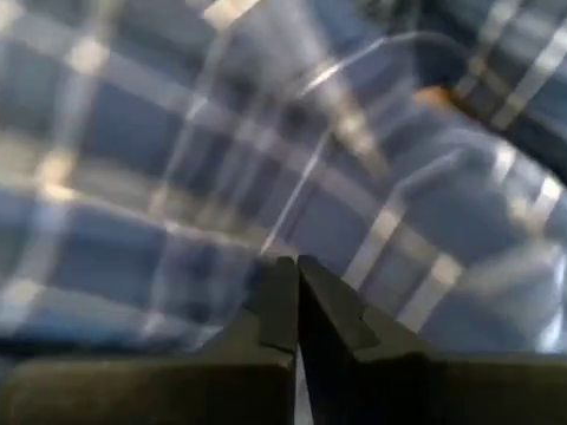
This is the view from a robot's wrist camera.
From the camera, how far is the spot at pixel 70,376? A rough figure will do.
approximately 3 cm
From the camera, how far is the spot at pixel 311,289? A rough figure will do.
approximately 8 cm
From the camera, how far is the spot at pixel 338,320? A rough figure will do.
approximately 7 cm
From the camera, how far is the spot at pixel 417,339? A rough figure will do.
approximately 6 cm
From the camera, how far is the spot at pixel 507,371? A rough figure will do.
approximately 4 cm
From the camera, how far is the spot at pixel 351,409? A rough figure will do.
approximately 6 cm
